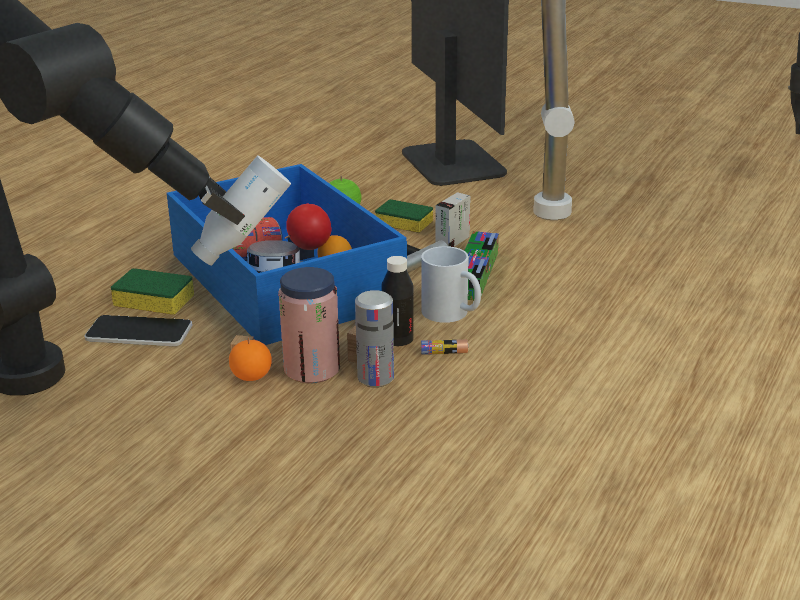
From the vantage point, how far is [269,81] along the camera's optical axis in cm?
294.7

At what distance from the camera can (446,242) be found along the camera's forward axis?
2.030 m

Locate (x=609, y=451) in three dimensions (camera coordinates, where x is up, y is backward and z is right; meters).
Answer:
(-0.198, -1.490, 0.274)

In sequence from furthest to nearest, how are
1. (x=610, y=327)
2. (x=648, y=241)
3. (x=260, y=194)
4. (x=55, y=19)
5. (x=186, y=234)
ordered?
(x=55, y=19)
(x=648, y=241)
(x=186, y=234)
(x=610, y=327)
(x=260, y=194)

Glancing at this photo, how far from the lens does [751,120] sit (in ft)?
8.642

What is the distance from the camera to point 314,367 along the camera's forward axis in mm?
1628

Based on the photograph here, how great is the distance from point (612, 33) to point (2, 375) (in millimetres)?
2260

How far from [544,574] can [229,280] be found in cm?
75.3

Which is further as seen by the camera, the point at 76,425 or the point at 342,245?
the point at 342,245

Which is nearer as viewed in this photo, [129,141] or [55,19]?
[129,141]

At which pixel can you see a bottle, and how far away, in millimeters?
(402, 299), 1702 millimeters

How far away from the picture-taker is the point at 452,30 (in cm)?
228.1

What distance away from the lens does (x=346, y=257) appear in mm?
1757

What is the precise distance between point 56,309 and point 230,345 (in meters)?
0.351

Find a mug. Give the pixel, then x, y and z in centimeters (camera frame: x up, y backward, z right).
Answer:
(447, 284), at (2.4, -177.1, 7.4)

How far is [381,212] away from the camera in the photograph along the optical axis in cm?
212.1

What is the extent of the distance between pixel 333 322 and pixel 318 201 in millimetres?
481

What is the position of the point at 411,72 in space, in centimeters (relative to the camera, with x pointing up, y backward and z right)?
(60.0, -300.2, 3.0)

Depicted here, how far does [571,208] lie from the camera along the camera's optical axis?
2161mm
